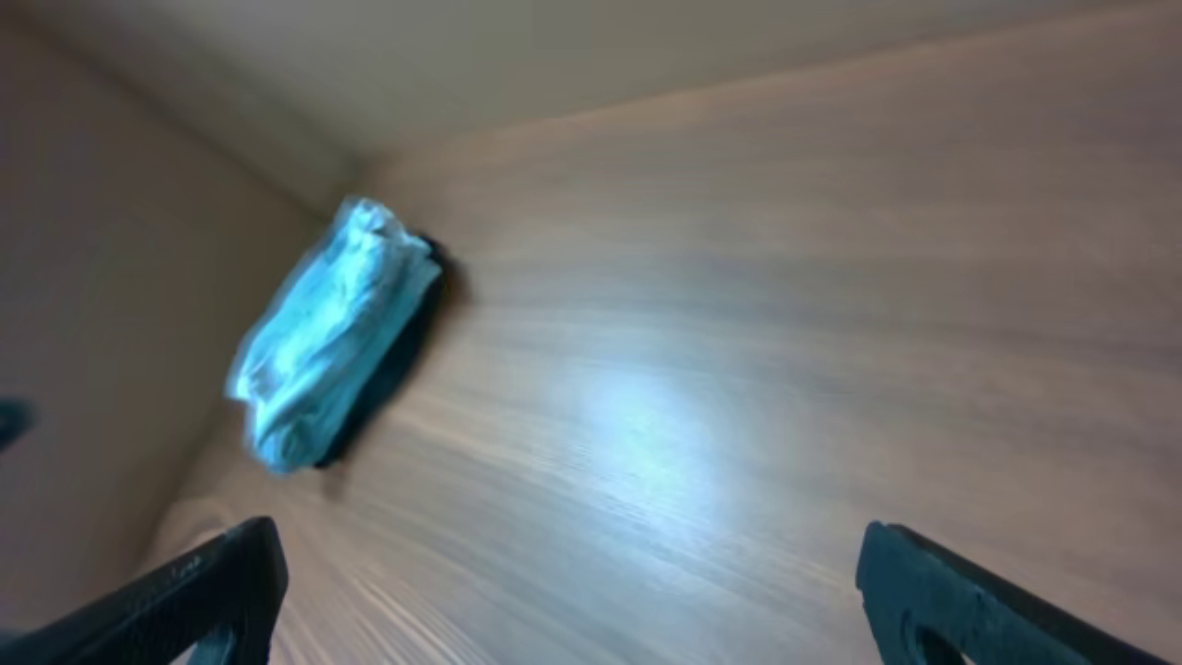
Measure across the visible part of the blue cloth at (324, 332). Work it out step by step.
Physical size ≈ 27.5 cm
Opposite edges: (251, 448), (396, 221)
Size in the image = √((396 − 251)² + (448 − 221)²) = 269 px
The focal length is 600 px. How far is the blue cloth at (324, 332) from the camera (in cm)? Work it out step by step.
Depth = focal length × physical size / size in the image = 600 × 27.5 / 269 = 61.3 cm
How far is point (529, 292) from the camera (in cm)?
56.5
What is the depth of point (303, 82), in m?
0.82
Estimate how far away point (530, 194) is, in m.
0.64
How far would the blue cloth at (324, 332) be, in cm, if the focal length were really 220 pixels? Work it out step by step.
Depth = focal length × physical size / size in the image = 220 × 27.5 / 269 = 22.5 cm
